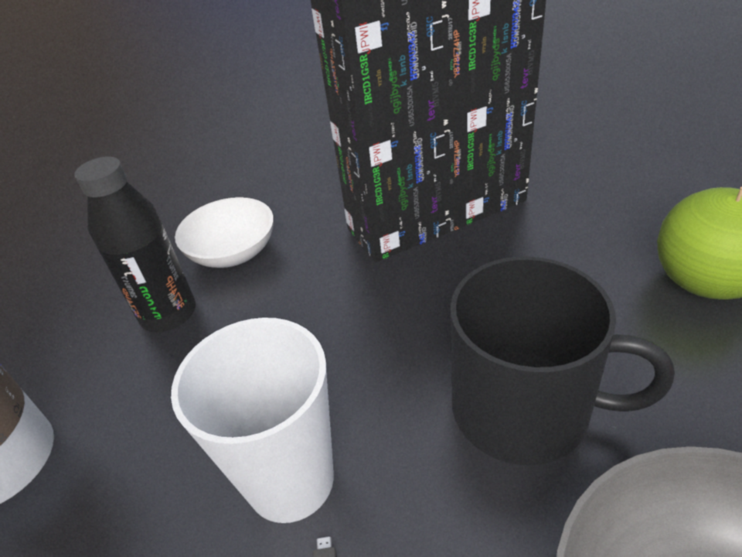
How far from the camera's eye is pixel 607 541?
0.29 m

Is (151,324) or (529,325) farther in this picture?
(151,324)

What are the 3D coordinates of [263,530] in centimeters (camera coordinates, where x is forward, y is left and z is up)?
(33.5, 6.2, -14.7)

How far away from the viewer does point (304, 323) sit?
0.45 meters

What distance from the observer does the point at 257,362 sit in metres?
0.33

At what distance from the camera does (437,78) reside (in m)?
0.42

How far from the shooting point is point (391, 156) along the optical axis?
440 millimetres

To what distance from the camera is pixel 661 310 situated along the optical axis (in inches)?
16.79

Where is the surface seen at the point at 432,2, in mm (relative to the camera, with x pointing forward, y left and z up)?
(382, -41, 183)

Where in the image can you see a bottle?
[134, 247]

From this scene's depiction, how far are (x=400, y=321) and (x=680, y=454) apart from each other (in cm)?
21.1

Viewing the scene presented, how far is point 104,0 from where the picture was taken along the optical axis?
1198mm

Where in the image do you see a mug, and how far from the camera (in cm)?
(538, 333), 38.8 cm

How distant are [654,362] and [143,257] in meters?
0.34

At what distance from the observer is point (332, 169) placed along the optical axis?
618 millimetres

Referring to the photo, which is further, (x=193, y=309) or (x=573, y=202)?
(x=573, y=202)

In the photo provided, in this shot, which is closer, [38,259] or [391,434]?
[391,434]

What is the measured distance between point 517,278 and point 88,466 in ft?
1.00

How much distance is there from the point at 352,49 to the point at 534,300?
20.1cm
